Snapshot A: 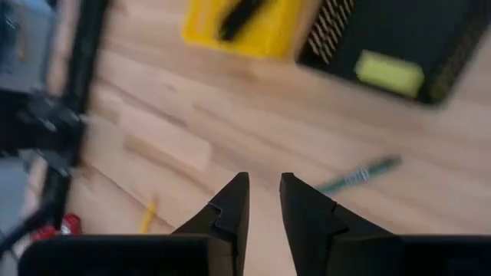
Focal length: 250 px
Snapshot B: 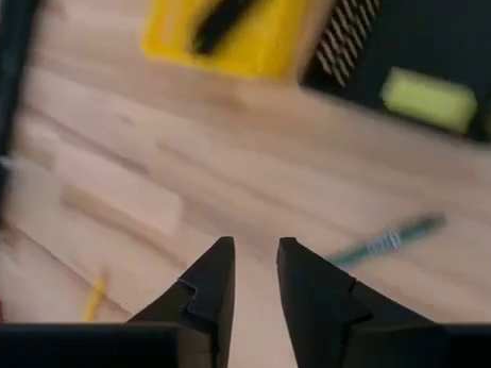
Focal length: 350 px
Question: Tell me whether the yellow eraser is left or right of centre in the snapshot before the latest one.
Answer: right

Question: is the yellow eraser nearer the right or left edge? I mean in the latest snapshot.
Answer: right

